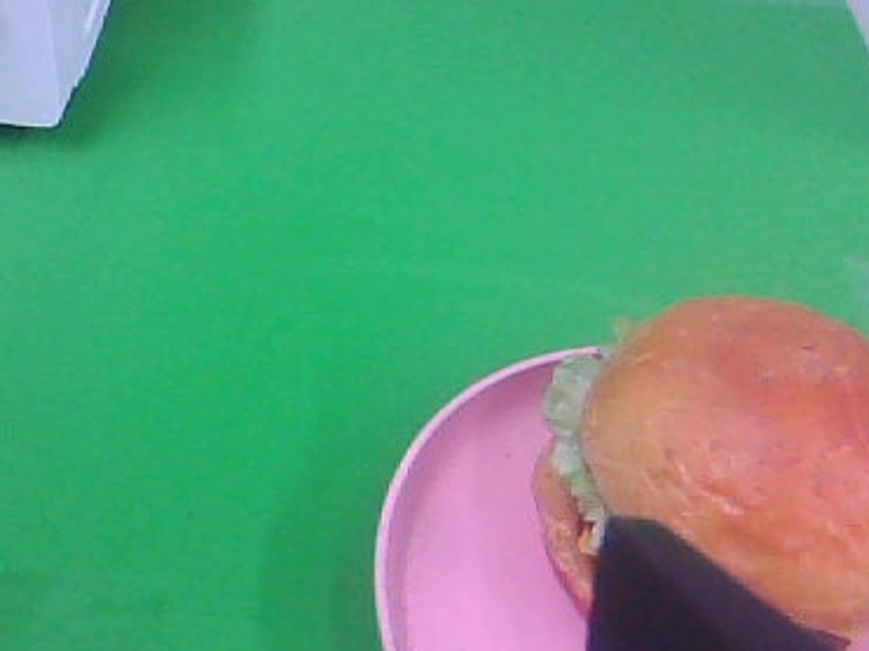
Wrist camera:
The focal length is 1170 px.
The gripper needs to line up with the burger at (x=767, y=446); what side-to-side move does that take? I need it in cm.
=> 13.3 centimeters to the right
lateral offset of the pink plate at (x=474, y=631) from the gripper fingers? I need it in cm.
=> 7.1 centimeters to the right
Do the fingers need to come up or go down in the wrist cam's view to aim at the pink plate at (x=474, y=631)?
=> down
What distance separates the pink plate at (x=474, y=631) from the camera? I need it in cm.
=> 36.9 centimeters
